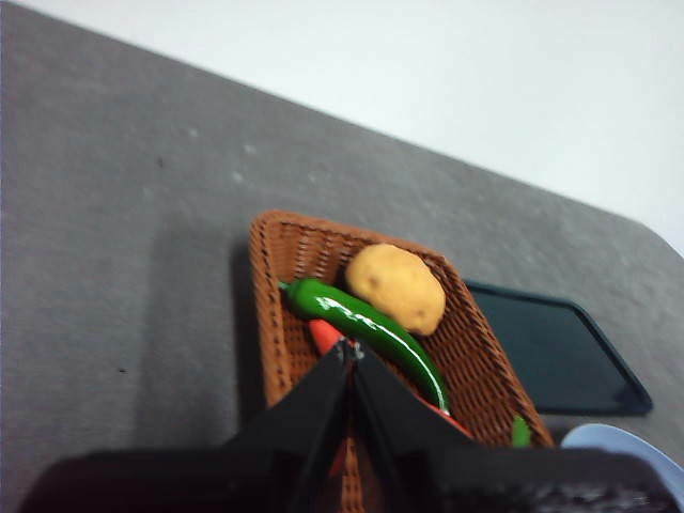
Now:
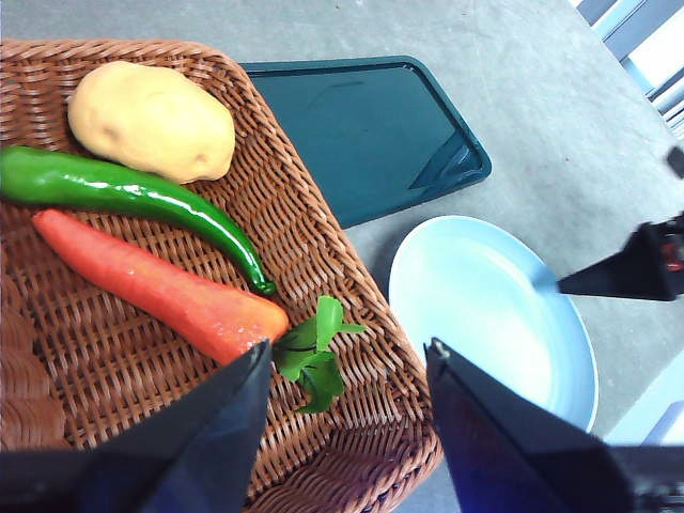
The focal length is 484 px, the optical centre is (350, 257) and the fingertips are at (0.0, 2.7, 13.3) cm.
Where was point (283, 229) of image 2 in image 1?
[473, 382]
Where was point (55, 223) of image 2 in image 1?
[324, 328]
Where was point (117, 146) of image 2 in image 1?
[373, 291]
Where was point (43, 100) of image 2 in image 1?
[328, 259]
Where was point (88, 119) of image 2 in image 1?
[362, 270]
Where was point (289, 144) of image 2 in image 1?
[484, 320]
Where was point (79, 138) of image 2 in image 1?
[350, 282]
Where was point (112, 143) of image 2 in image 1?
[371, 289]
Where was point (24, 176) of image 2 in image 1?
[309, 295]
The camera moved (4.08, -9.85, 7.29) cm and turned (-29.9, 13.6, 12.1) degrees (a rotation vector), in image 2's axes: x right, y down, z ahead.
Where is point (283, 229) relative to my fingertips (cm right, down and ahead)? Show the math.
Same point in image 1: (473, 382)
Lens distortion: small
With the camera's turn undone = (473, 382) rotated by (29.9, -13.6, -12.1) degrees = (351, 108)
Shift in y = 108 - 229 = -121 px
Pixels from centre = 108 - 257 = -149 px
Depth = (focal length × move down - pixels from centre × move ahead) / shift = (484 × (-9.85) - (-149) × 7.29) / (-121) = (-4767.4 - (-1086.21)) / (-121) = -3681.19 / (-121) = 30.4 cm
Right of the camera = (x - centre x) × depth / focal length = (283 - 350) × 30.4 / 484 = -4.2 cm
Down from the camera = (y - centre y) × depth / focal length = (229 - 257) × 30.4 / 484 = -1.8 cm
Offset = (right, down, depth) - fingertips = (-4.2, -1.8, 30.4) - (0.0, 2.7, 13.3) = (-4.2, -4.5, 17.1) cm
If I closed now, would that point be between the fingertips? no
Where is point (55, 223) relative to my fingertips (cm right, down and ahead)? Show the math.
Same point in image 1: (324, 328)
Lens distortion: small
With the camera's turn undone = (324, 328) rotated by (29.9, -13.6, -12.1) degrees = (186, 82)
Shift in y = 82 - 223 = -141 px
Pixels from centre = 82 - 257 = -175 px
Depth = (focal length × move down - pixels from centre × move ahead) / shift = (484 × (-9.85) - (-175) × 7.29) / (-141) = (-4767.4 - (-1275.75)) / (-141) = -3491.65 / (-141) = 24.8 cm
Right of the camera = (x - centre x) × depth / focal length = (55 - 350) × 24.8 / 484 = -15.1 cm
Down from the camera = (y - centre y) × depth / focal length = (223 - 257) × 24.8 / 484 = -1.7 cm
Offset = (right, down, depth) - fingertips = (-15.1, -1.7, 24.8) - (0.0, 2.7, 13.3) = (-15.1, -4.4, 11.5) cm
If I closed now, would that point be between the fingertips? no
